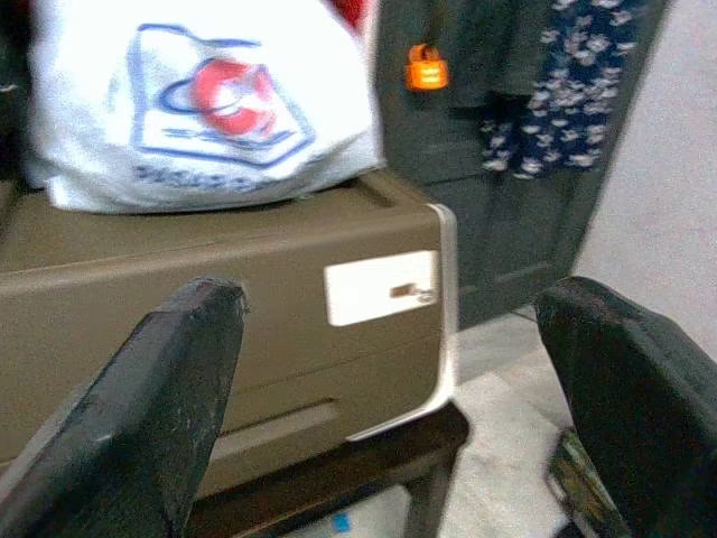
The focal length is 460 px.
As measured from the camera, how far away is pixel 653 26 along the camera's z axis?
38.68 inches

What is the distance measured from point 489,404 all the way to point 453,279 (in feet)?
2.361

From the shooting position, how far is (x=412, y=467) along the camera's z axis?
1.441 ft

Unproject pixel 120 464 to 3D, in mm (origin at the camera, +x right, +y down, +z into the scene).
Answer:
(-29, 24, 55)

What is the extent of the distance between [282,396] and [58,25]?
343 mm

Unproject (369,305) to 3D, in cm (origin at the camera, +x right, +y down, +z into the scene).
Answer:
(0.9, 3.4, 36.9)

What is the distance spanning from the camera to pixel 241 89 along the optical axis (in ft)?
1.152

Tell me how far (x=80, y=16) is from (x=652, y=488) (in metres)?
0.449

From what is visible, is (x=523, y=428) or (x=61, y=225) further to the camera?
(x=523, y=428)

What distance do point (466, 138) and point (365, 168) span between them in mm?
547

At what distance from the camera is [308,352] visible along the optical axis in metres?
0.361

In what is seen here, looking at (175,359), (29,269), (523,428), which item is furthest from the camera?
(523,428)

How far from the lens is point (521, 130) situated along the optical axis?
0.904 meters

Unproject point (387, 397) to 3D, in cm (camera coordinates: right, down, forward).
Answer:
(2.6, 12.0, 40.6)

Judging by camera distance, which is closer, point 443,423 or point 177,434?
point 177,434

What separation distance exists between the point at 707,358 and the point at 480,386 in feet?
3.439

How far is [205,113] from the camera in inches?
13.97

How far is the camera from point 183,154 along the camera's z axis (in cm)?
36.1

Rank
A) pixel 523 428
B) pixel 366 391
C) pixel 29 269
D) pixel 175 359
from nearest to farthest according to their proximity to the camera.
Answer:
pixel 175 359 → pixel 29 269 → pixel 366 391 → pixel 523 428

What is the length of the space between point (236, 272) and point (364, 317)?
110mm

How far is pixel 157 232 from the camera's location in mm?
355

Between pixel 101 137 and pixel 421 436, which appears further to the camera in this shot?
pixel 421 436

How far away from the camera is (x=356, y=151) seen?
427 millimetres
